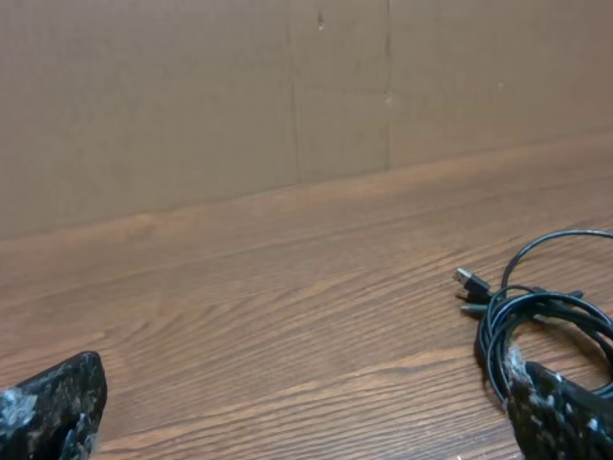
How far off is the spot at (514, 198) from whoever took this picture in m? Reply in plain English.
From where the picture was taken, the spot at (514, 198) is about 0.539 m away.
So which is further, the spot at (106, 153) or the spot at (323, 249)? Reply in plain English.
In terms of distance to the camera, between the spot at (106, 153) and the spot at (323, 249) the larger belongs to the spot at (106, 153).
In this picture, how far from the camera is the spot at (227, 203) in m? Reply in plain English.
In this image, the depth of the spot at (227, 203) is roughly 0.606 m.
